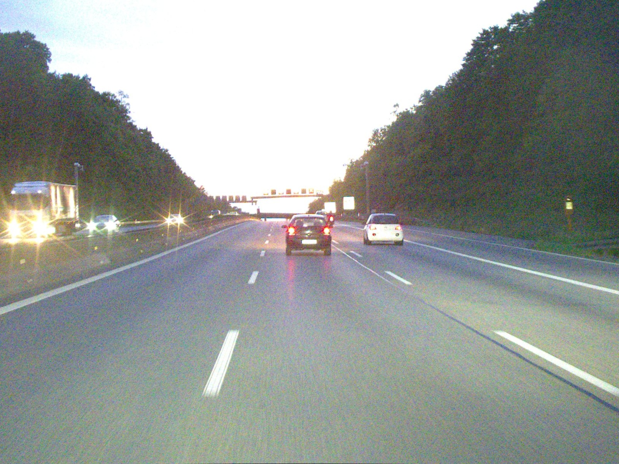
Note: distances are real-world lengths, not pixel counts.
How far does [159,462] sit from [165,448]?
0.59 m

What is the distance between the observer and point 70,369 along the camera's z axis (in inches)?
504

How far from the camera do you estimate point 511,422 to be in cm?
991

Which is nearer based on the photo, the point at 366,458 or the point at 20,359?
the point at 366,458

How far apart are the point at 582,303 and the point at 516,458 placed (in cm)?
1502

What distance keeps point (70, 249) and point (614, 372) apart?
19468mm

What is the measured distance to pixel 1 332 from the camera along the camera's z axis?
1664 cm

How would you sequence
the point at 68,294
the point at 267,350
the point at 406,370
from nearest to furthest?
the point at 406,370
the point at 267,350
the point at 68,294

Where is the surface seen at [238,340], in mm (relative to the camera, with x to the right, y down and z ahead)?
(-845, 1276, 15705)

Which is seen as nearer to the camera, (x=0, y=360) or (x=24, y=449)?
(x=24, y=449)

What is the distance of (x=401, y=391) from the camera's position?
11.7m

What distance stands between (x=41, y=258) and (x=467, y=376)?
16.0 meters

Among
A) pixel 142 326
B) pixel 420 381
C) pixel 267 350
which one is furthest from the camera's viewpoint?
pixel 142 326

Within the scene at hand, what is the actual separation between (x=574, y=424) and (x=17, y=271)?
53.6ft

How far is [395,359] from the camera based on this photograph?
14.1m

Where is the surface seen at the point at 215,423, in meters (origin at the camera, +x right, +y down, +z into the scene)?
(-0.68, 1.37, 9.52)

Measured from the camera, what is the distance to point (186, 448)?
8606 millimetres

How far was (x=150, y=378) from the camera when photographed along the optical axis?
12143 millimetres

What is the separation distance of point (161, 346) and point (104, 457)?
22.2 feet

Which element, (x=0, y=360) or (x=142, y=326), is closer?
(x=0, y=360)

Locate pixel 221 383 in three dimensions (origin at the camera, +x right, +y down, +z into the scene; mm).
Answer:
(-786, 1342, 11825)

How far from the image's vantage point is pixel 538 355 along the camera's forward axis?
1445 cm

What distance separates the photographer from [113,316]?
62.4ft
